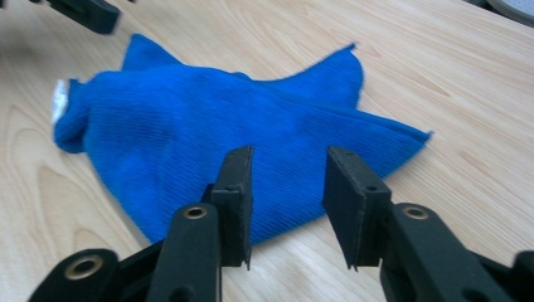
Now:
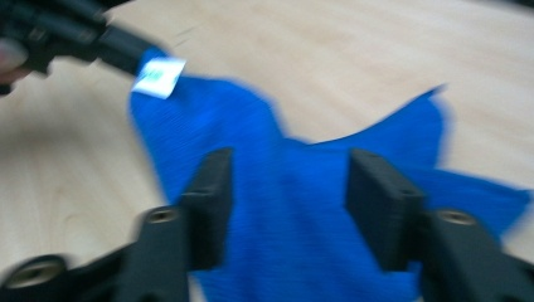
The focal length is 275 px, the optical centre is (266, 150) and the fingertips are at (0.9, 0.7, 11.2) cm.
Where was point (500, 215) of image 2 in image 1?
[405, 151]
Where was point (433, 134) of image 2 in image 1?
[351, 78]
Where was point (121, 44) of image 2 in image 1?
out of view
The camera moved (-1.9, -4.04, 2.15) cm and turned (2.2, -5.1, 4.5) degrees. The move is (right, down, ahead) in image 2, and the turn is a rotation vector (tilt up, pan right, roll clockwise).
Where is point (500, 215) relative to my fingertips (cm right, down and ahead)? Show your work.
Match in image 1: (405, 151)
Lens distortion: small
Without the rotation = (405, 151) rotated by (-2.2, 5.1, -4.5) degrees = (437, 149)
Disparity in y = 149 - 215 = -66 px
Pixels from centre = 149 - 150 = -1 px
Depth = (focal length * move down - pixels from centre * move ahead) / disparity = (275 * (-4.04) - (-1) * 2.15) / (-66) = (-1111 - (-2.15)) / (-66) = -1108.85 / (-66) = 16.8 cm
Right of the camera ~ 14.5 cm
Down from the camera ~ 4.0 cm
From the fingertips = (right, down, depth) - fingertips = (14.5, 4.0, 16.8) - (0.9, 0.7, 11.2) = (13.6, 3.3, 5.6) cm
Between the fingers? no
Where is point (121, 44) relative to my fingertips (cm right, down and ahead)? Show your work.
Match in image 1: out of view, so can't triangulate
Estimated depth ~ 16.8 cm
Right of the camera = (x - centre x) * depth / focal length = (121 - 266) * 16.8 / 275 = -8.9 cm
Down from the camera = (y - centre y) * depth / focal length = (44 - 150) * 16.8 / 275 = -6.5 cm
From the fingertips = (right, down, depth) - fingertips = (-8.9, -6.5, 16.8) - (0.9, 0.7, 11.2) = (-9.8, -7.2, 5.6) cm
Between the fingers? no
